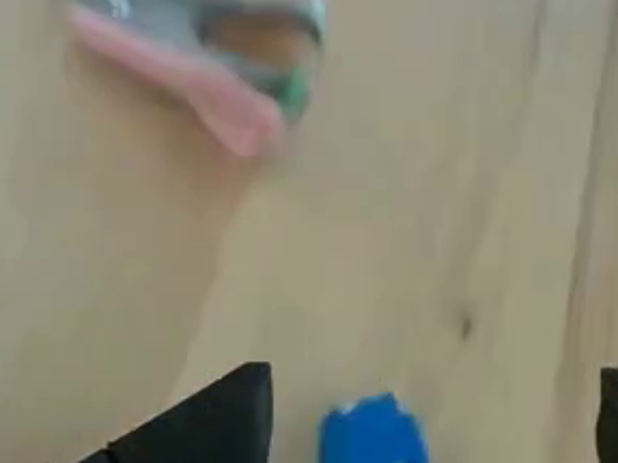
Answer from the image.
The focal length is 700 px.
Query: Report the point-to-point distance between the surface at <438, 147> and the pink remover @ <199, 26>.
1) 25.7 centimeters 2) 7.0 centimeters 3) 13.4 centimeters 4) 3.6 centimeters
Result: 2
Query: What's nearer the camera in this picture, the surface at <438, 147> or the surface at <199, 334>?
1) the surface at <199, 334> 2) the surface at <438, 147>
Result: 1
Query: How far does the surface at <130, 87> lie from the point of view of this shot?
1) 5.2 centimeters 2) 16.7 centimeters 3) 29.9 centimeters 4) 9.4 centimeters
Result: 2
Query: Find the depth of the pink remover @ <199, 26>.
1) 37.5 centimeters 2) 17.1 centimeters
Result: 2
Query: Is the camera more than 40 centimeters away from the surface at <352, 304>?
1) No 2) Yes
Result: 1
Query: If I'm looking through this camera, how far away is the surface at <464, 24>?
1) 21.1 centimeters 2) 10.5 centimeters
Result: 1
